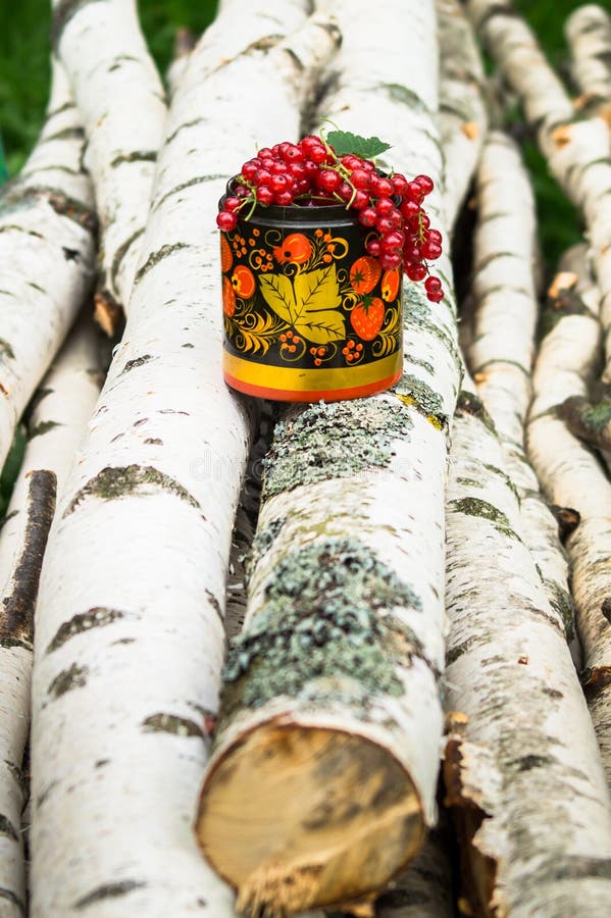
**Depth reading at the bunch of red currant at (353, 191)? Use inches. Roughly is fine. Number only.**
27

**Of the cut log end at (308, 819) and the khokhloma painted pot at (308, 306), which one is farther from the camera?**
khokhloma painted pot

**Check whether the width of the khokhloma painted pot at (308, 306) is under 3 inches. (Y/N)**
N.

**How wide must the gripper open to fit around the cut log end at (308, 819)? Use inches. Roughly is fine. Number only.**
3

